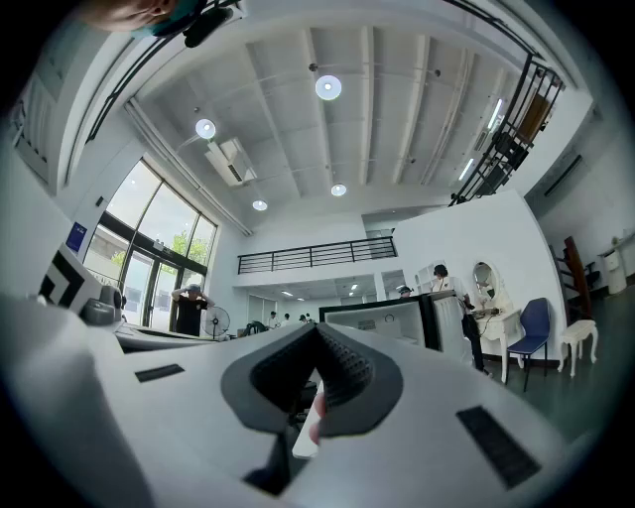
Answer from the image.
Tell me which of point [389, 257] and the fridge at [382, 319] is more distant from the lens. point [389, 257]
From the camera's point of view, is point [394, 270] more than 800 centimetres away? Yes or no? no
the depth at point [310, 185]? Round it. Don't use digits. five hundred thirty-nine centimetres
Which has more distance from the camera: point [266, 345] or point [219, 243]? point [219, 243]
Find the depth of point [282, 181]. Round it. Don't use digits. five hundred four centimetres
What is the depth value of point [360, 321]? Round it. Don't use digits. sixty-nine centimetres
